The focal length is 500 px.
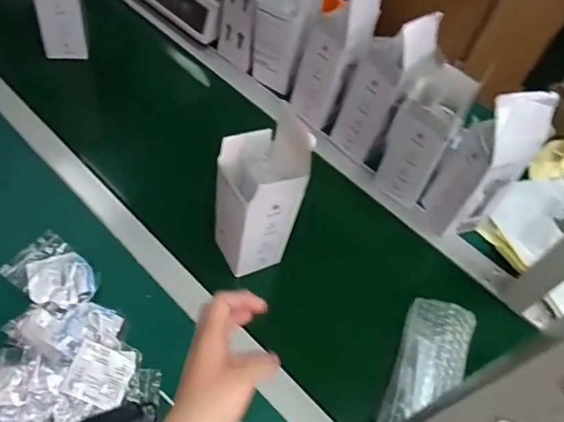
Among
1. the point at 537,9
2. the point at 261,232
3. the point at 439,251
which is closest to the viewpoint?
the point at 261,232

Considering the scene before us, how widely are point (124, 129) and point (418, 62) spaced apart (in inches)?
28.05

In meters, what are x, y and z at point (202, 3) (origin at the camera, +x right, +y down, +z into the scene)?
(-0.144, -0.372, 0.906)

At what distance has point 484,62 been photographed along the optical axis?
1.150m

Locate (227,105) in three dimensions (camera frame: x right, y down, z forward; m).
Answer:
(-0.119, -0.227, 1.085)

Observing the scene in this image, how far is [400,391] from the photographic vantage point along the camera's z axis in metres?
0.577

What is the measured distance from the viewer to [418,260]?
31.36 inches

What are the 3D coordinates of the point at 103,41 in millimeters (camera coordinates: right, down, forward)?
(-400, -379, 1103)

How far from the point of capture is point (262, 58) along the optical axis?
0.874 meters

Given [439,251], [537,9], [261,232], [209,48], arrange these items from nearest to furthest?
[261,232], [439,251], [209,48], [537,9]

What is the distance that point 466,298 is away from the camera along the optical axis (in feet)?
2.459

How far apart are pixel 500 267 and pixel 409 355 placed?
0.226 m

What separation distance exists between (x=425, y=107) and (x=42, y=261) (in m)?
0.550

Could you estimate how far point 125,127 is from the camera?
1154mm

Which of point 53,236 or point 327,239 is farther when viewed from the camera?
point 327,239

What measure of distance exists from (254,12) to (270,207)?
40.8cm

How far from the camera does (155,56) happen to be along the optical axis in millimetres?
1117

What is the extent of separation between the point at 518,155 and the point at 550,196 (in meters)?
0.176

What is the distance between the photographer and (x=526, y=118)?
0.631 m

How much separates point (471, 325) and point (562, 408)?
360mm

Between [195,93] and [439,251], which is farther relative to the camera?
[195,93]

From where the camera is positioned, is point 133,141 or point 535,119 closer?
point 535,119

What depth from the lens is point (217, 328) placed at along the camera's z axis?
0.346 metres
